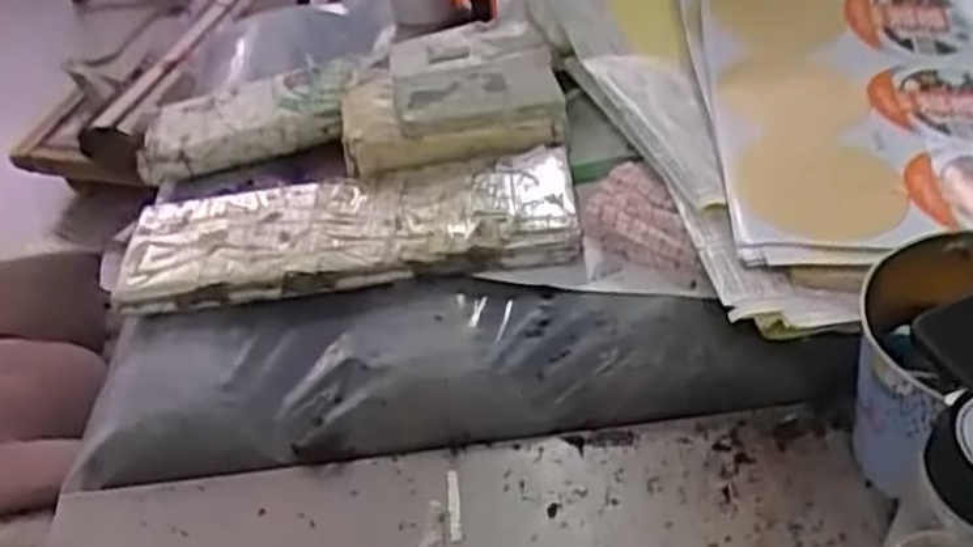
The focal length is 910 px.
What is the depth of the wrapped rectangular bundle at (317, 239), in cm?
78.7
